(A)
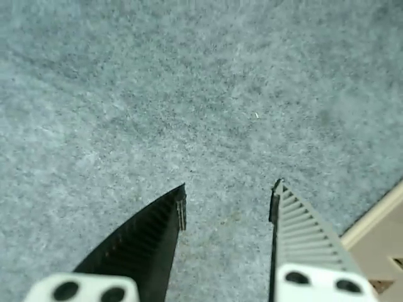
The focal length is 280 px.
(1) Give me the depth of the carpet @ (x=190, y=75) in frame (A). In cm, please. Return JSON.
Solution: {"result_cm": 13.7}
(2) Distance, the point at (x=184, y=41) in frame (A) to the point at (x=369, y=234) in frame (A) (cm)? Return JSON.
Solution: {"result_cm": 14.3}
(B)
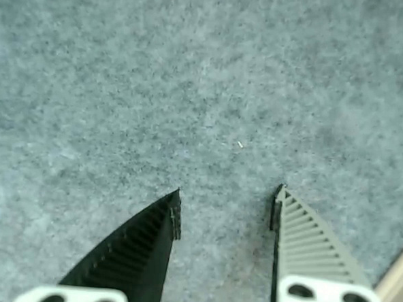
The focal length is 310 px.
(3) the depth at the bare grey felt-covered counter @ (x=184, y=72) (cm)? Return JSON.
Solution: {"result_cm": 11.8}
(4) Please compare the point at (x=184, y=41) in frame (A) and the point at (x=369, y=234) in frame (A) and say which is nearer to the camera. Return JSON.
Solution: {"result": "point at (x=184, y=41) in frame (A)"}
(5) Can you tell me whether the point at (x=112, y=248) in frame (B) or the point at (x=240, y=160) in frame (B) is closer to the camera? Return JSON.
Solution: {"result": "point at (x=112, y=248) in frame (B)"}
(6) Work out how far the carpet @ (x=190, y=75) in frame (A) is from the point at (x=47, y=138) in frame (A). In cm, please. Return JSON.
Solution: {"result_cm": 7.8}
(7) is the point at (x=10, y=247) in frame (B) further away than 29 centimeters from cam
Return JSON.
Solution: {"result": false}
